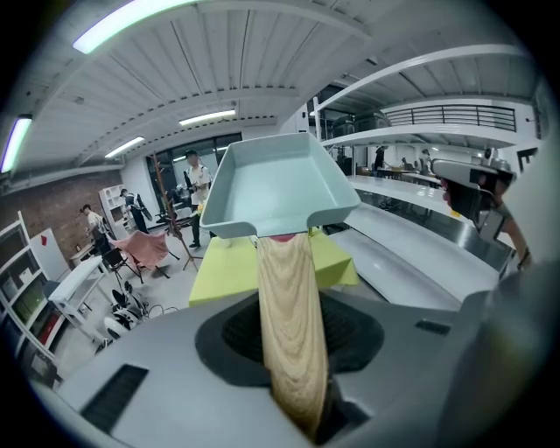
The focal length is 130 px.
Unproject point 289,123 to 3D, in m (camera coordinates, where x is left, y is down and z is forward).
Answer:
(-0.274, -3.424, 3.911)

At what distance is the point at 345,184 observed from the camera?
142 millimetres

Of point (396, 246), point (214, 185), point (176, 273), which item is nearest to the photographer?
point (214, 185)

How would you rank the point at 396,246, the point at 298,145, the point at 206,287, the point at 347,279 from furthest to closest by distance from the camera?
the point at 396,246, the point at 347,279, the point at 206,287, the point at 298,145

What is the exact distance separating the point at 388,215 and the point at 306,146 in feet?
5.085

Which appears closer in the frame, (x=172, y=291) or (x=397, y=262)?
(x=397, y=262)

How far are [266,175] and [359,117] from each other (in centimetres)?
135.7

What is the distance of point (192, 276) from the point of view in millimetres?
1635

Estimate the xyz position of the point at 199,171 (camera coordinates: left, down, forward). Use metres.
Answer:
(1.366, -0.856, 1.913)

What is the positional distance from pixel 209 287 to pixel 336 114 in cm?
657.7

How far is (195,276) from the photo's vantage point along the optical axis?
1.651 m

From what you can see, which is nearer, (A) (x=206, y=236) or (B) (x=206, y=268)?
(B) (x=206, y=268)

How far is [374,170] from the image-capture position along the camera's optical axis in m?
3.109

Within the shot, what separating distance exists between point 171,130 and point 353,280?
501.9 centimetres

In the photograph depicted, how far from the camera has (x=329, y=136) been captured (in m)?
4.616

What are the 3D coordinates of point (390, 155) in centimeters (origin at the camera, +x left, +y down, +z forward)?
(-396.4, -246.7, 366.1)

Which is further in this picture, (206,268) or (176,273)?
(176,273)

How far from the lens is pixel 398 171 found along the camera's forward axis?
2518mm

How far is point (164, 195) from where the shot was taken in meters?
1.314

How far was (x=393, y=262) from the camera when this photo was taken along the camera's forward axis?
1192 millimetres

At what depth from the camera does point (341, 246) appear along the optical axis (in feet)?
5.322

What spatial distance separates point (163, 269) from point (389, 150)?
715.6 centimetres

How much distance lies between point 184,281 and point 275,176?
7.010ft
